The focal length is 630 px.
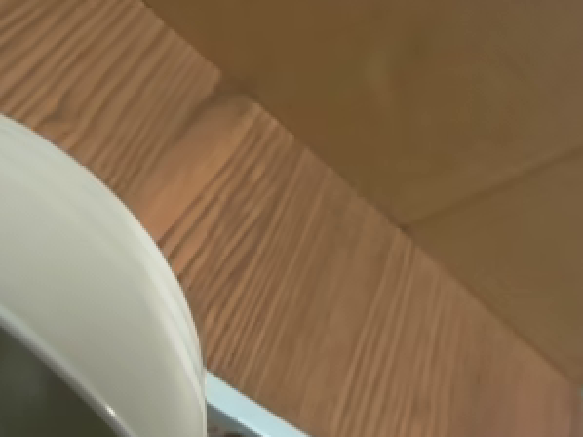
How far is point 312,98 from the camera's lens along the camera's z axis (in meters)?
0.415

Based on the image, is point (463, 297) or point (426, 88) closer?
point (426, 88)

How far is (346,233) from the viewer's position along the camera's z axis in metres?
0.433

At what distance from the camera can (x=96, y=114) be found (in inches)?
13.40

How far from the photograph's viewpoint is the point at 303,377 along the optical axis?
0.362 metres

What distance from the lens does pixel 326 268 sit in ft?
1.340

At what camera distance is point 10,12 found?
33.0cm

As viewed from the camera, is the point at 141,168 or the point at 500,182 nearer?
the point at 141,168

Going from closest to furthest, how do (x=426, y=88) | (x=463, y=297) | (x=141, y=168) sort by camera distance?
(x=141, y=168) → (x=426, y=88) → (x=463, y=297)

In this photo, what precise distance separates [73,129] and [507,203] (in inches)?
10.94

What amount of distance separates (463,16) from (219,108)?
15.0 cm

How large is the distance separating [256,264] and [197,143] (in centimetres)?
8.1

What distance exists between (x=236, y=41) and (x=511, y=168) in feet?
0.616

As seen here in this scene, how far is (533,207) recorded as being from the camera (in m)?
0.428

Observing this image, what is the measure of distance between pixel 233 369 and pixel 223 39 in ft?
0.675

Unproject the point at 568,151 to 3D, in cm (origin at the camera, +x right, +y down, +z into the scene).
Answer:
(15.9, -3.9, 39.4)

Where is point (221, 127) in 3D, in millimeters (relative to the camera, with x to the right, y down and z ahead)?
(-45, -57, 398)

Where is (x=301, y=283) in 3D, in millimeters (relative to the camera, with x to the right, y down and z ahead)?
(5, 40, 389)

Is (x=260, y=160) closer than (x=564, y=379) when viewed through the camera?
Yes

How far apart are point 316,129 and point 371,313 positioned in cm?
12.6

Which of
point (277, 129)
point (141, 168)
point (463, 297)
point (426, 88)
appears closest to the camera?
point (141, 168)

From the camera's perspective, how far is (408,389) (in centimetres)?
41.2

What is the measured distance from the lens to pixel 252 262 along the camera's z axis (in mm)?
370
